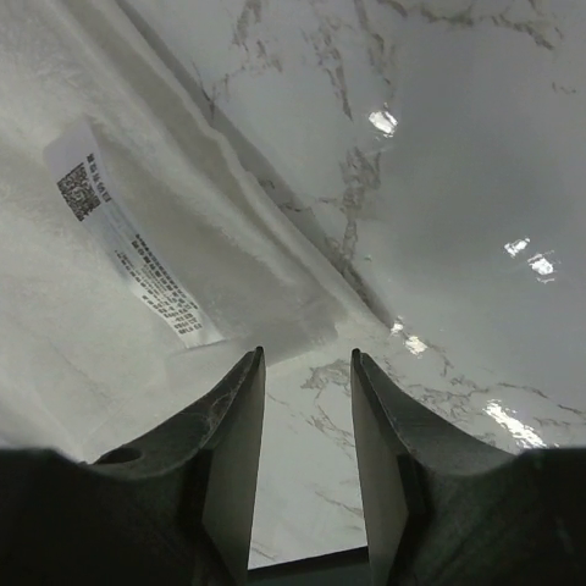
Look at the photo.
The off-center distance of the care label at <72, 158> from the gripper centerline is 3.0 inches to the left.
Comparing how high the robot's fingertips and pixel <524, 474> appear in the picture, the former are higher.
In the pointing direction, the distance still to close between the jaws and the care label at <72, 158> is 2.1 inches.
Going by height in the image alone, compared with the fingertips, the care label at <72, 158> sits higher.
